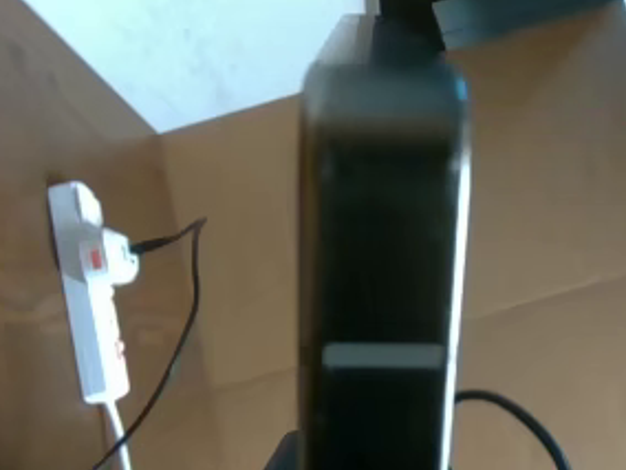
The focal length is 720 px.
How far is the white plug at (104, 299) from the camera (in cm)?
68.0
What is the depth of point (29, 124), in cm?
67.5
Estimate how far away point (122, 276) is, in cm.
66.7
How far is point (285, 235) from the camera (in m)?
1.11
